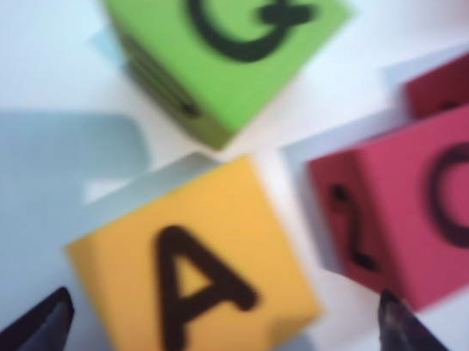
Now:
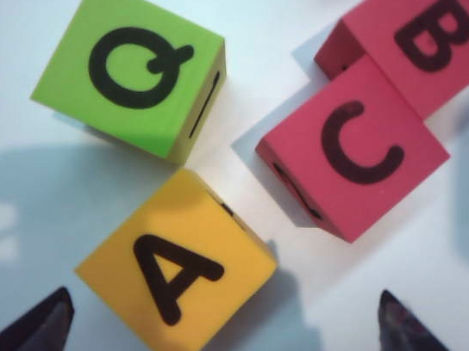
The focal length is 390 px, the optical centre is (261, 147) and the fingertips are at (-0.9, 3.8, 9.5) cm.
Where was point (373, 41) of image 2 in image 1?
out of view
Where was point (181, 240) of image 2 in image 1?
[217, 246]
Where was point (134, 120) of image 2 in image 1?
[214, 73]
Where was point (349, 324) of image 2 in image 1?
out of view
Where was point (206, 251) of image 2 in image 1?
[244, 270]
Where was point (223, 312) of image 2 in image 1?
out of view
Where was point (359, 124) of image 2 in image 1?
out of view
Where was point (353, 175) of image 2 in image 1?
[447, 232]
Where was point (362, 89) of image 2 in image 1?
out of view
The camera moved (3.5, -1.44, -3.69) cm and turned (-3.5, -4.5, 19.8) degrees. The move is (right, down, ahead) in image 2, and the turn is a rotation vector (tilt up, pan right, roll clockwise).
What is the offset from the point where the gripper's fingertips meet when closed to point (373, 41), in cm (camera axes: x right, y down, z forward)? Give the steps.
In image 1: out of view, so can't triangulate
Depth by eye ≈ 14.7 cm
Right of the camera = (x - centre x) × depth / focal length = (373 - 261) × 14.7 / 390 = 4.2 cm
Down from the camera = (y - centre y) × depth / focal length = (41 - 147) × 14.7 / 390 = -4.0 cm
From the fingertips = (right, down, depth) - fingertips = (4.2, -4.0, 14.7) - (-0.9, 3.8, 9.5) = (5.1, -7.8, 5.2) cm
Between the fingers? no
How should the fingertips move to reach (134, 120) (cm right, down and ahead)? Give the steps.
In image 1: (214, 73)
Lens distortion: small
Without the rotation = (214, 73) rotated by (3.5, 4.5, -19.8) degrees = (217, 64)
Parallax in x = 217 - 134 = 83 px
Pixels from centre = 217 - 261 = -44 px
Depth = (focal length × move right - pixels from centre × move ahead) / parallax = (390 × 3.5 - (-44) × (-3.69)) / 83 = (1365 - 162.36) / 83 = 1202.64 / 83 = 14.5 cm
Right of the camera = (x - centre x) × depth / focal length = (134 - 261) × 14.5 / 390 = -4.7 cm
Down from the camera = (y - centre y) × depth / focal length = (120 - 147) × 14.5 / 390 = -1.0 cm
From the fingertips = (right, down, depth) - fingertips = (-4.7, -1.0, 14.5) - (-0.9, 3.8, 9.5) = (-3.8, -4.8, 5.0) cm
Between the fingers? no
